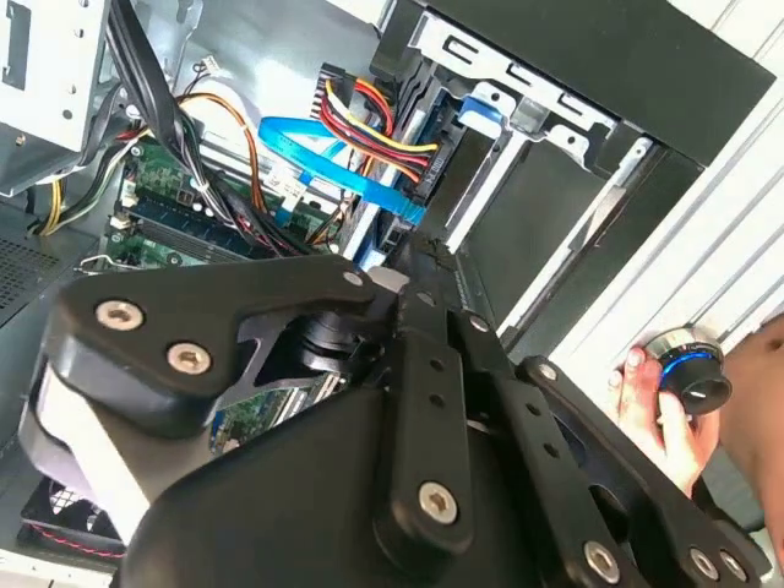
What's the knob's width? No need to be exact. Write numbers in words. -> six centimetres
